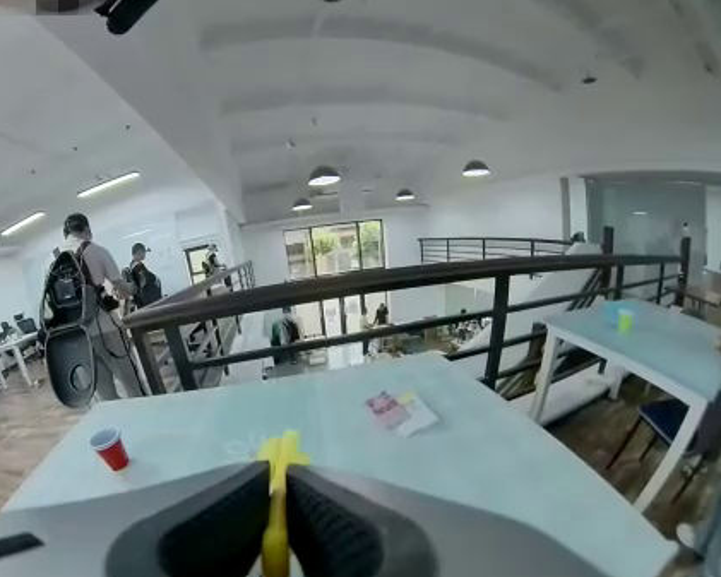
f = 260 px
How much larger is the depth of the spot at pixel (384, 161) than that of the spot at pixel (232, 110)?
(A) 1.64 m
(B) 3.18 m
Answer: (B)
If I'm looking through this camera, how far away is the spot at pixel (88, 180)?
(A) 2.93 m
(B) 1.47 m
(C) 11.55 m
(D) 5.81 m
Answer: (A)
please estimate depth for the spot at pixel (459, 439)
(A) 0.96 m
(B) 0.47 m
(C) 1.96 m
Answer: (B)
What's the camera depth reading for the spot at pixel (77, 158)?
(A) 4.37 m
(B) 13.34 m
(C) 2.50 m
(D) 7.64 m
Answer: (C)
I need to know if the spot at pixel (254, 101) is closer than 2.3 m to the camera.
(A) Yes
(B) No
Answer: (B)
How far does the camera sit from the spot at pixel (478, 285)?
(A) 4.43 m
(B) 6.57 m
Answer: (B)
